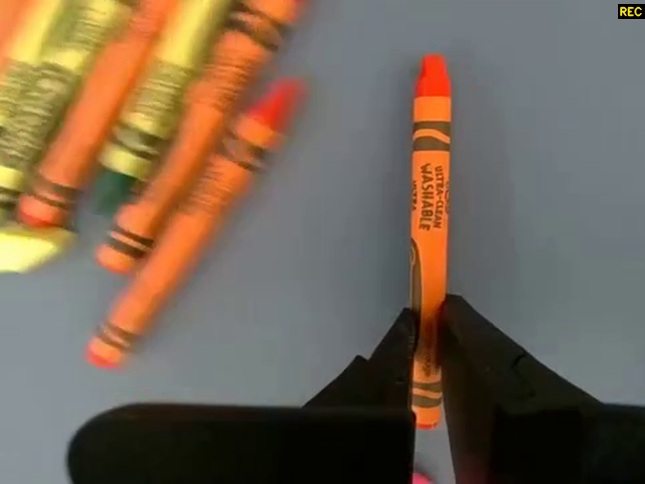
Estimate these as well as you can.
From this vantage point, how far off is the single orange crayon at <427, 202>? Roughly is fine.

4 inches

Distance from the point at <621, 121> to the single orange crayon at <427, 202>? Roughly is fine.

2 inches

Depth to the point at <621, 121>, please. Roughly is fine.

4 inches

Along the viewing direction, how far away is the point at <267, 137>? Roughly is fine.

4 inches

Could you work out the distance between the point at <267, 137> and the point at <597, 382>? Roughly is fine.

4 inches

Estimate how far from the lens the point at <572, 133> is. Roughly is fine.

4 inches

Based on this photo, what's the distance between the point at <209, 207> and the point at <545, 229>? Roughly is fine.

3 inches

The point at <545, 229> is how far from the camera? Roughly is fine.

4 inches

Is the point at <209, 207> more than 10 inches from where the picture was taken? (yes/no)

no

